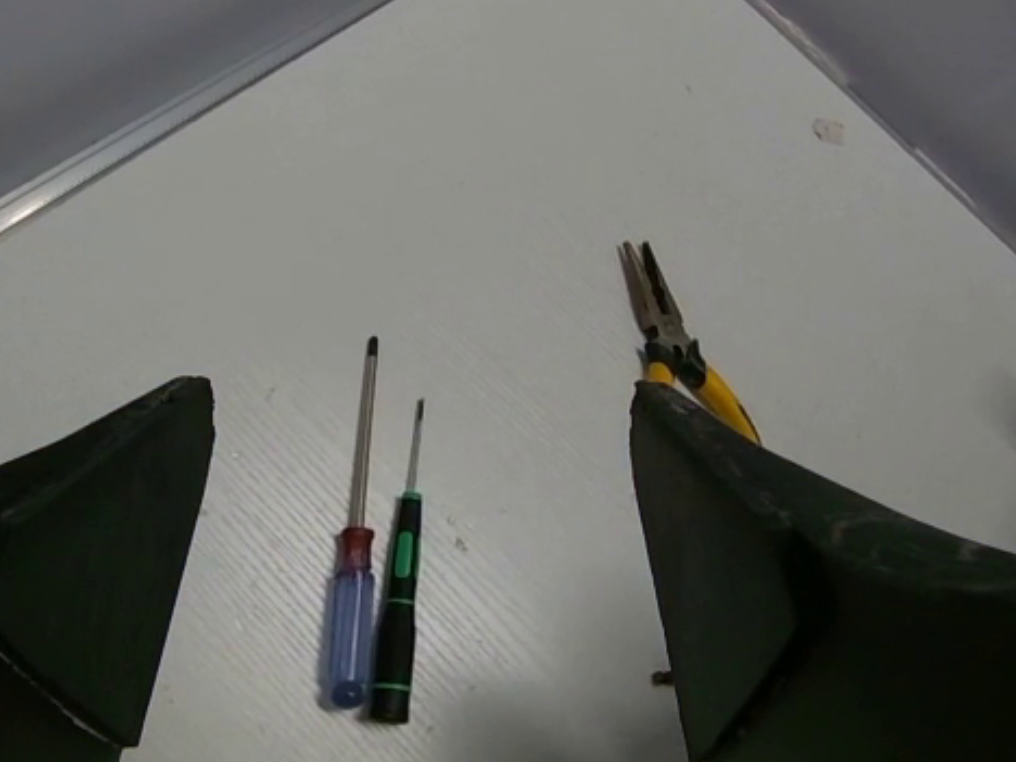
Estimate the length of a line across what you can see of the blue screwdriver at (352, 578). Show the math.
Actual span ≈ 14.2 cm
Edges: (347, 708), (360, 390)
Span in the image = √((360 - 347)² + (708 - 390)²) = 318 px
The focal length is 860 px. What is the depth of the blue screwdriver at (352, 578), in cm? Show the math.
Depth = focal length × actual span / span in the image = 860 × 14.2 / 318 = 38.4 cm
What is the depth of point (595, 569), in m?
0.422
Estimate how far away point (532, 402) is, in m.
0.450
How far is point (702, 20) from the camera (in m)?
0.643
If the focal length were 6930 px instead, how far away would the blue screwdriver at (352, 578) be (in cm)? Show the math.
Depth = focal length × actual span / span in the image = 6930 × 14.2 / 318 = 309.5 cm
